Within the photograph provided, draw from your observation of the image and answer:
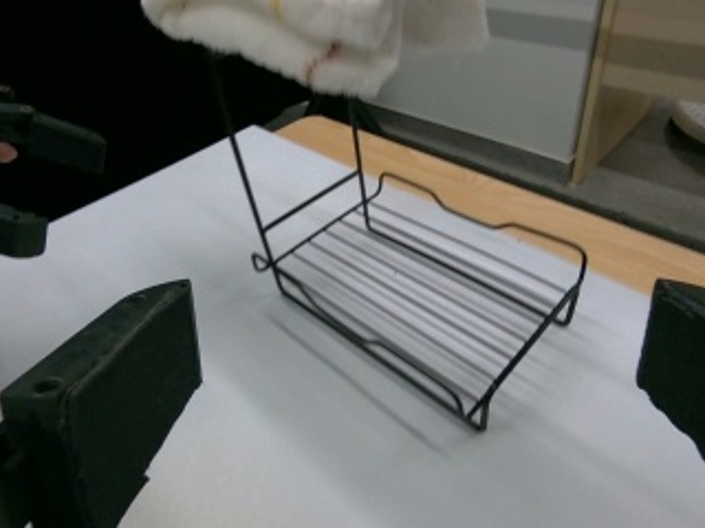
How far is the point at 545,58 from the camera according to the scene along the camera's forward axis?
1322mm

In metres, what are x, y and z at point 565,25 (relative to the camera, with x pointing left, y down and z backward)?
(-0.564, -0.634, -1.237)

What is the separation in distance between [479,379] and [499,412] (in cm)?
2.6

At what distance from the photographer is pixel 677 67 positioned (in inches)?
44.71

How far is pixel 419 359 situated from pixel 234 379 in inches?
5.15

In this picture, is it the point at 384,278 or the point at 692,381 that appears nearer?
the point at 692,381

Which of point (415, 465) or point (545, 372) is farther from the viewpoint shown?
point (545, 372)

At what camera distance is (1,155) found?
0.942ft

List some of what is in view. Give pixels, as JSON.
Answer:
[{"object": "white towel", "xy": [316, 34]}]

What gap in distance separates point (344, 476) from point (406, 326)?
11.8cm

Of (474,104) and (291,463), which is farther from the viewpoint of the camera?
(474,104)

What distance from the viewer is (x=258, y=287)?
1.345 feet

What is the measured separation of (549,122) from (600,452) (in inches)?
53.11

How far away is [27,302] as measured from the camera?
0.433 meters

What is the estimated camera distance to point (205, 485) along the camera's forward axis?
0.936ft

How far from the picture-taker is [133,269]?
450 mm

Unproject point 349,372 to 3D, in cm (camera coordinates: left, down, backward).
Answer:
(0.2, 7.5, -33.2)

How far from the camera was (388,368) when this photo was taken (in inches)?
12.95
